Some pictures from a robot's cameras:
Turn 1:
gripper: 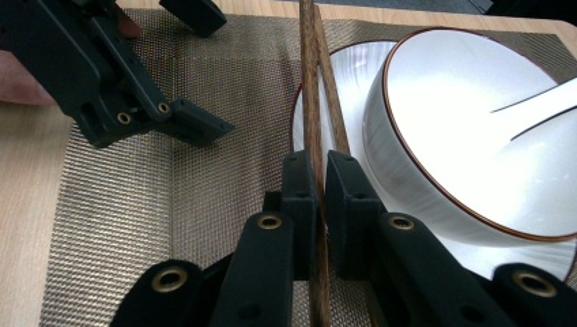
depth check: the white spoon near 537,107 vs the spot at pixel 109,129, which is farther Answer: white spoon near 537,107
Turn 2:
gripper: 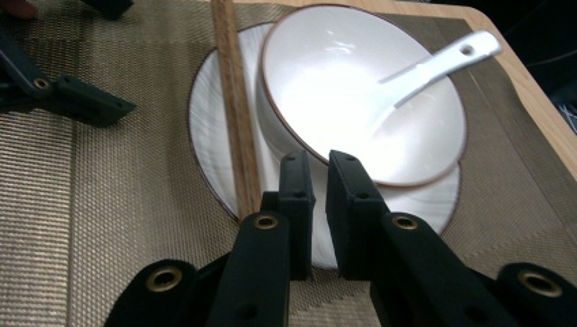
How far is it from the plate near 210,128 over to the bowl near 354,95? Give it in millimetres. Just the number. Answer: 87
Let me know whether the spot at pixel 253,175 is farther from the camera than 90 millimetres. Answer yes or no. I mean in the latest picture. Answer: yes
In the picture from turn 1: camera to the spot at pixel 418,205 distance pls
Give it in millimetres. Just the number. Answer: 128
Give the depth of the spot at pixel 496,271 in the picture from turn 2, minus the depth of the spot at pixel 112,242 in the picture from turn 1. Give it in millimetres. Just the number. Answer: 60
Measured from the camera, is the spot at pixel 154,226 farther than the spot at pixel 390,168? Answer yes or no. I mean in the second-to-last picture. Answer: yes
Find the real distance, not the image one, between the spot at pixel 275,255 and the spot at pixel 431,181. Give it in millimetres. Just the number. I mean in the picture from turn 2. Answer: 100
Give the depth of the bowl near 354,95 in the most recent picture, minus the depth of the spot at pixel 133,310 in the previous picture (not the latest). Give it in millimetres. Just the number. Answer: 126
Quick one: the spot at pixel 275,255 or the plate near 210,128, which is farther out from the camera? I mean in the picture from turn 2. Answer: plate near 210,128
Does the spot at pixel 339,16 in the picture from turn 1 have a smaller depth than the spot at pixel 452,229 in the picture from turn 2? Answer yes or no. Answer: no
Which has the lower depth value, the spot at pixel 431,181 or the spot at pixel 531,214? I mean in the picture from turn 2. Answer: spot at pixel 431,181
